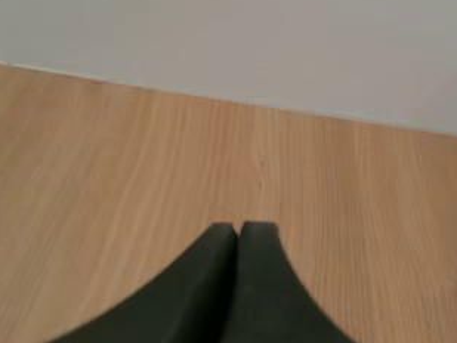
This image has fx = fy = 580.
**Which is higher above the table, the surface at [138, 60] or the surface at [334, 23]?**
The surface at [334, 23].

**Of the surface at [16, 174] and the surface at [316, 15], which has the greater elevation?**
The surface at [316, 15].

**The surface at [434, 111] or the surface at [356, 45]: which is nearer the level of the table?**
The surface at [434, 111].

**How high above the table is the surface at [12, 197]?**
Around 0.0 cm.

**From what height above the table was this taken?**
Around 28.1 cm.

